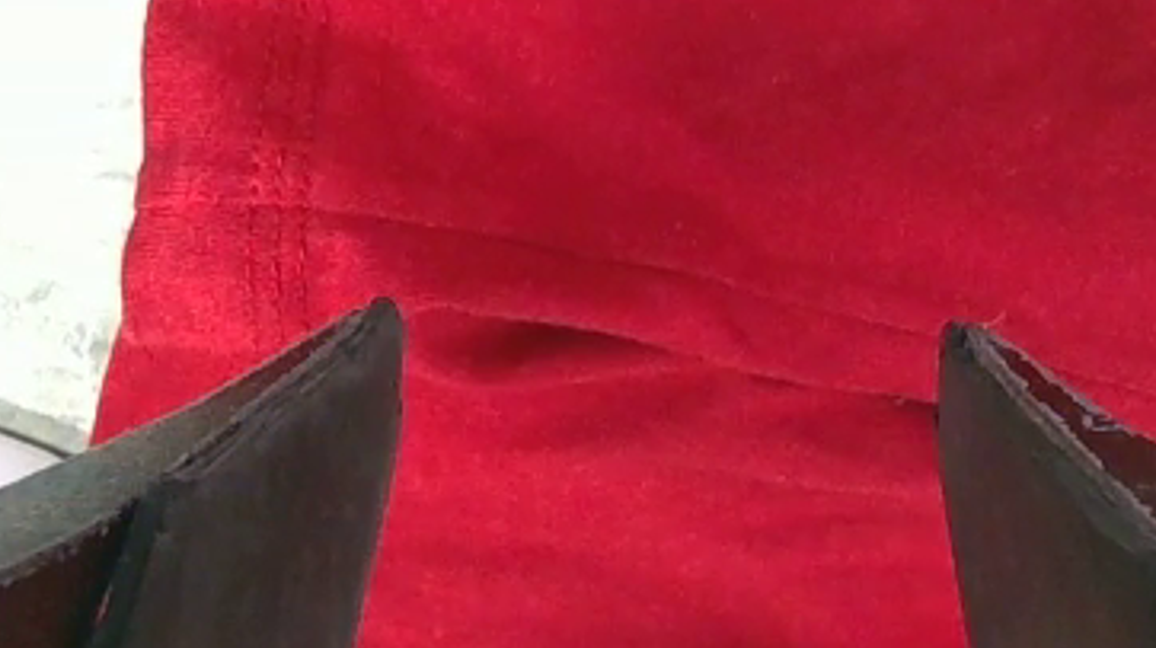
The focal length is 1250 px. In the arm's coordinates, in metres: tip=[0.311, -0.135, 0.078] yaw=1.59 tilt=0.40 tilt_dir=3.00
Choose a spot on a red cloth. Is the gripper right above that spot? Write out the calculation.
Red cloth: pixel (675, 4)
Spot straight below the gripper: (659, 117)
Offset right in the picture ~ 0.002 m
Offset up in the picture ~ 0.019 m
Picture right, in the arm's axes = (cos(yaw), sin(yaw)) = (cos(1.59), sin(1.59)) = (-0.019, 1.000)
Picture up, in the arm's axes = (-sin(yaw), cos(yaw)) = (-1.000, -0.019)
Move = offset right * picture right + offset up * picture up = 0.002 * (-0.019, 1.000) + 0.019 * (-1.000, -0.019) = (-0.019, 0.002) m
Goal = tip + move = (0.311, -0.135) + (-0.019, 0.002) = (0.292, -0.133) m
Length of the move = sqrt((-0.019)**2 + 0.002**2) = 0.019 m
Lined up (within 0.02 m)? 0.019 < 0.02, so yes
